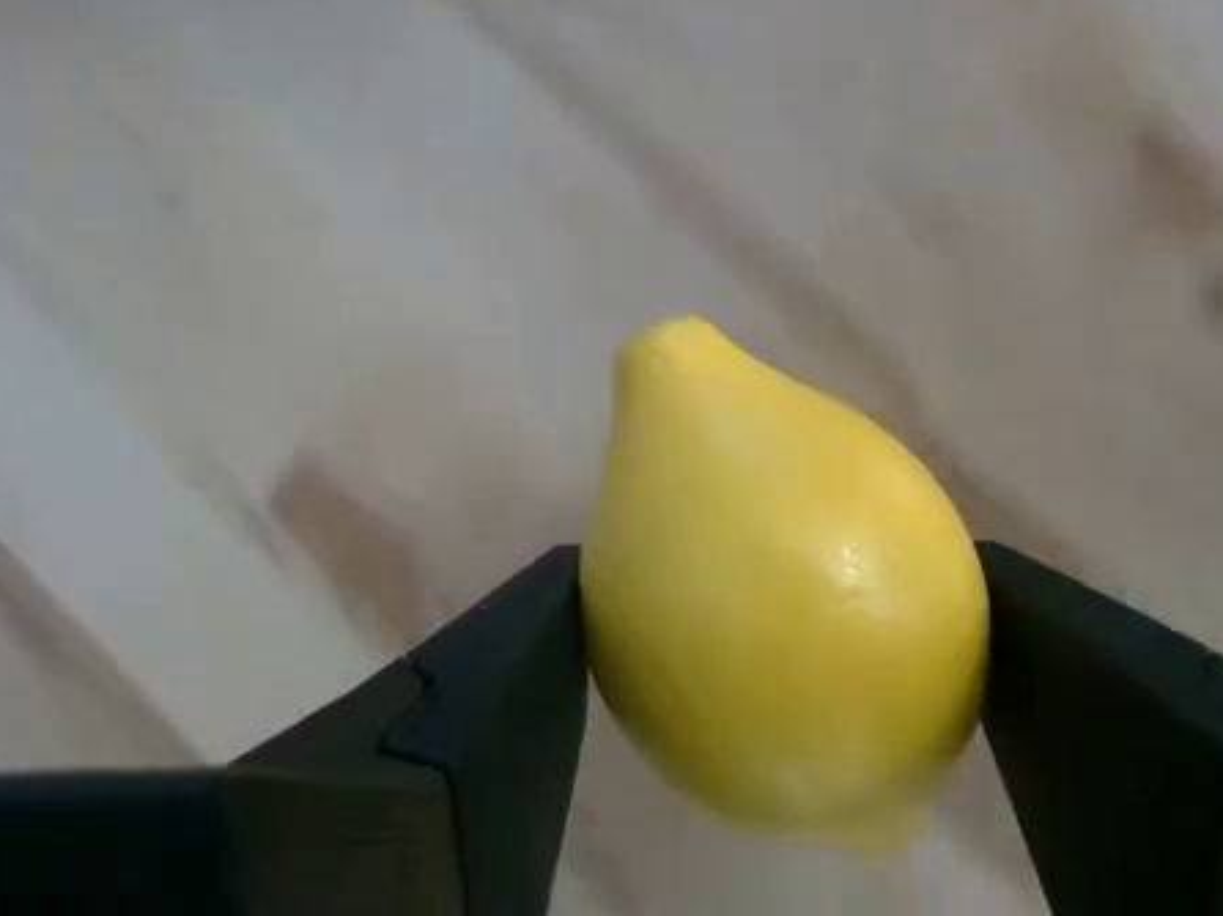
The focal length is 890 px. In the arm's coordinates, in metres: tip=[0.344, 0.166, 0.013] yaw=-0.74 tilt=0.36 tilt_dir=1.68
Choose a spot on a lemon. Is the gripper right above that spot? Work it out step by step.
Lemon: pixel (777, 615)
Going straight down, the gripper lands at: (792, 575)
Offset right in the image ≈ 0.003 m
Offset up in the image ≈ 0.004 m
Image right, in the arm's axes = (cos(yaw), sin(yaw)) = (cos(-0.74), sin(-0.74)) = (0.738, -0.674)
Image up, in the arm's axes = (-sin(yaw), cos(yaw)) = (0.674, 0.738)
Move = offset right × image right + offset up × image up = 0.003 × (0.738, -0.674) + 0.004 × (0.674, 0.738) = (0.005, 0.001) m
Target = tip + move = (0.344, 0.166) + (0.005, 0.001) = (0.349, 0.167) m
Distance to move = √(0.005² + 0.001²) = 0.005 m
Lined up (within 0.02 m)? 0.005 < 0.02, so yes
